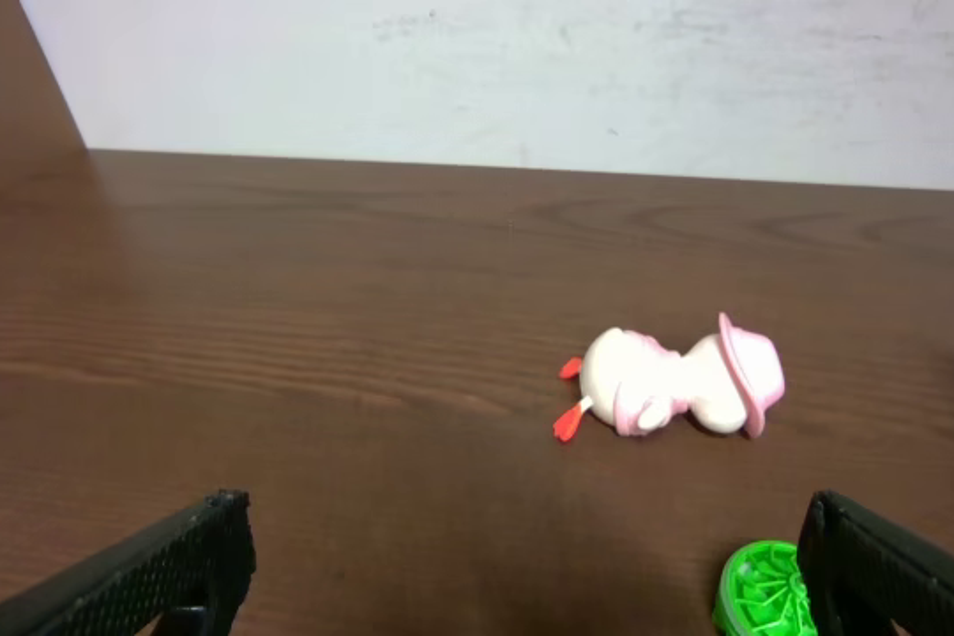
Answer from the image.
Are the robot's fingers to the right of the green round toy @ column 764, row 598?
nope
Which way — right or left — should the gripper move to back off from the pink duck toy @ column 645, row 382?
left
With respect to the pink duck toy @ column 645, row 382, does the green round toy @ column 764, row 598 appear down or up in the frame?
down
